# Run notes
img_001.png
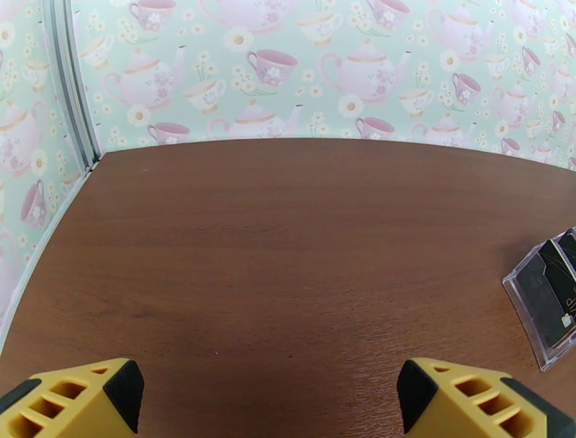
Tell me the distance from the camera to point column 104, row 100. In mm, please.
363 millimeters
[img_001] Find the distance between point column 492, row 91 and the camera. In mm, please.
376 millimeters
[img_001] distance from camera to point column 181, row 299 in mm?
218 millimeters
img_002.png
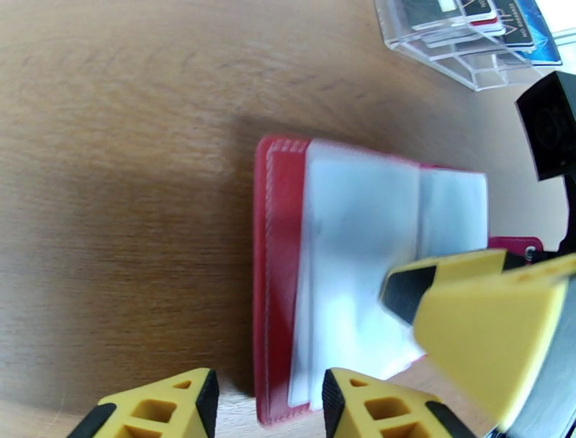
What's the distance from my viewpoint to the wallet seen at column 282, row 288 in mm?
95 millimeters
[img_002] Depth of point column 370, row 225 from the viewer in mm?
108 millimeters
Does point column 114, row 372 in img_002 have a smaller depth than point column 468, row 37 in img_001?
yes
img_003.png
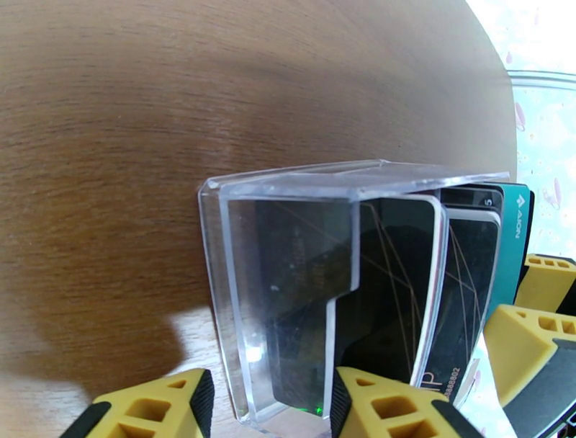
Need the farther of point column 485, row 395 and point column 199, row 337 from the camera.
point column 485, row 395
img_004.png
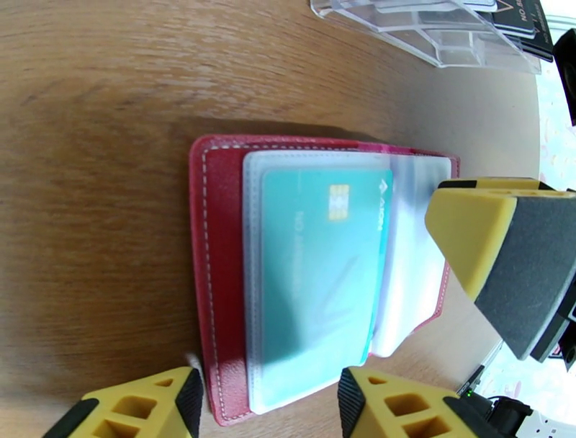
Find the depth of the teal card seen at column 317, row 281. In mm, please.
100 millimeters
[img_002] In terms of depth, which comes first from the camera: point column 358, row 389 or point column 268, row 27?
point column 358, row 389
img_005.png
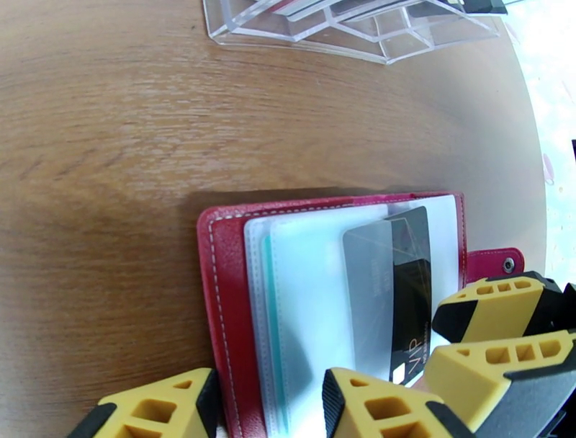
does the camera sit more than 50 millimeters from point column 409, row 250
yes
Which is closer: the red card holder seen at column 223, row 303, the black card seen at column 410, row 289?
the red card holder
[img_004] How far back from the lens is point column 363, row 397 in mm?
67 millimeters
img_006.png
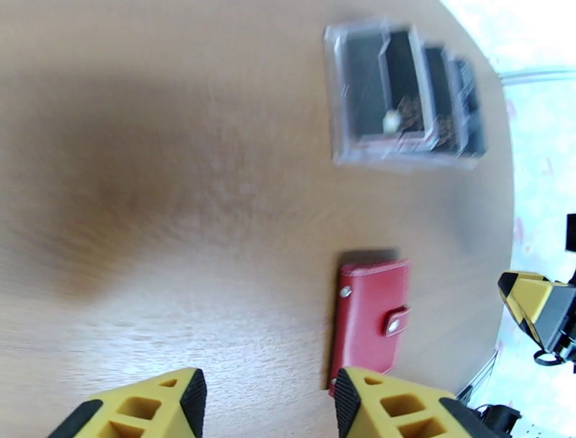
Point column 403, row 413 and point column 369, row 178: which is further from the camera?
point column 369, row 178
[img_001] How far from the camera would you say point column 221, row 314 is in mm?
210 millimeters
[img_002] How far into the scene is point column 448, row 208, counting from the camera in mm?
128 millimeters
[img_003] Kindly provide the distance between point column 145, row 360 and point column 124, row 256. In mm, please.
36 millimeters
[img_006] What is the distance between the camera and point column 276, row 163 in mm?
178 millimeters
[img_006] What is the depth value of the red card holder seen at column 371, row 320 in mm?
217 millimeters
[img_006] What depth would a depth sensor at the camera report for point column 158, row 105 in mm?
139 millimeters
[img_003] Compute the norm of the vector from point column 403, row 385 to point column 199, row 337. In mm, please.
68 millimeters
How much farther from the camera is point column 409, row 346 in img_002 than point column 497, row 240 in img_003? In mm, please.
57 millimeters
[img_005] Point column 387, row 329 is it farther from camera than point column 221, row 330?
yes
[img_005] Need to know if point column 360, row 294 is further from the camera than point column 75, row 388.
yes
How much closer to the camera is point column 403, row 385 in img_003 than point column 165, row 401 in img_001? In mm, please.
90 millimeters
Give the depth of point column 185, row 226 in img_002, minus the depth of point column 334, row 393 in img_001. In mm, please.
-69 millimeters
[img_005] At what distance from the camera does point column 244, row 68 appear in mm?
93 millimeters
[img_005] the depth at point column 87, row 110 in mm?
69 millimeters
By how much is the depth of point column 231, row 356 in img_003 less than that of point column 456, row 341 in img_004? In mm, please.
128 millimeters
